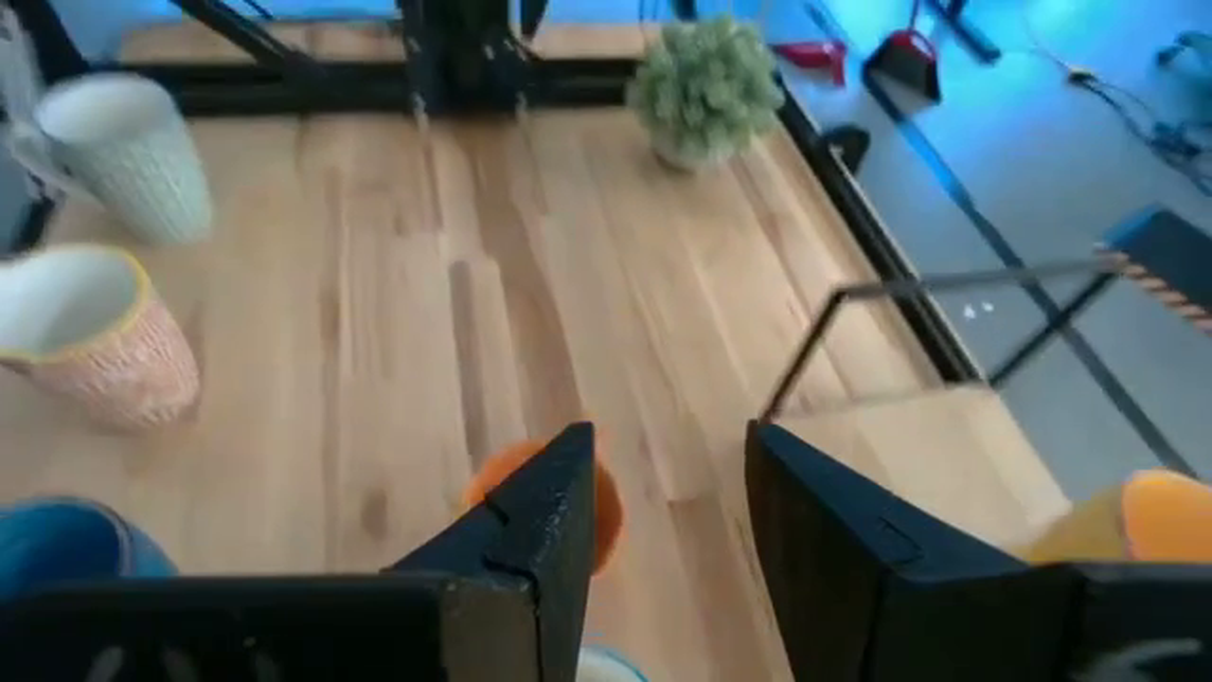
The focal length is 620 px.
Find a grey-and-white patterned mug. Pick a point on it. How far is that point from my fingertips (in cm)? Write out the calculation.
Where the fingertips would meet: pixel (677, 446), depth: about 10.9 cm
Grey-and-white patterned mug: pixel (103, 144), depth: about 42.9 cm
Ahead = object depth - fingertip depth = 42.9 - 10.9 = 32.0 cm
Right of the fingertips: about -37.4 cm
Down from the fingertips: about -15.8 cm
Distance = sqrt(ahead^2 + right^2 + down^2) = sqrt(32.0^2 + (-37.4)^2 + (-15.8)^2) = 51.7 cm
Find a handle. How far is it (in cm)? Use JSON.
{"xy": [23, 139], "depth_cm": 44.1}
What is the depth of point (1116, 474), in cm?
151.9
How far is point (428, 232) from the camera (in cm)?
56.1
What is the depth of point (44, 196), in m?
0.524
